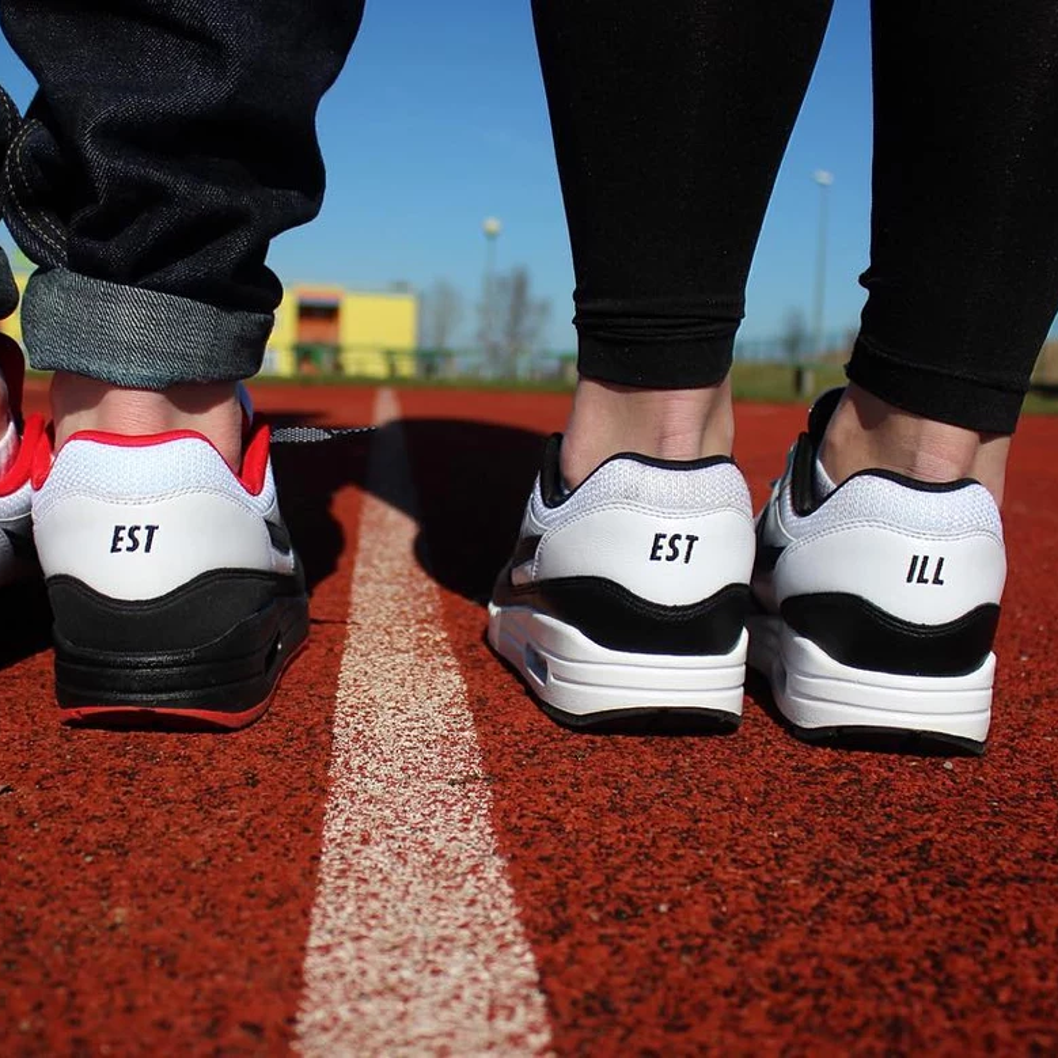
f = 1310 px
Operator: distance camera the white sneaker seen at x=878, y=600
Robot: Somewhere near 50.0 centimetres.
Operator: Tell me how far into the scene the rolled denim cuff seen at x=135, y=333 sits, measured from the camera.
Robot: Estimated at 49.3 centimetres.
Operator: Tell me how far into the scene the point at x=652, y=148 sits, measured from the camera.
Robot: Somewhere near 49.6 centimetres.
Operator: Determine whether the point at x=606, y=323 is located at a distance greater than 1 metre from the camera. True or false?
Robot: false
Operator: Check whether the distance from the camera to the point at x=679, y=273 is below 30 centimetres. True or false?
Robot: false
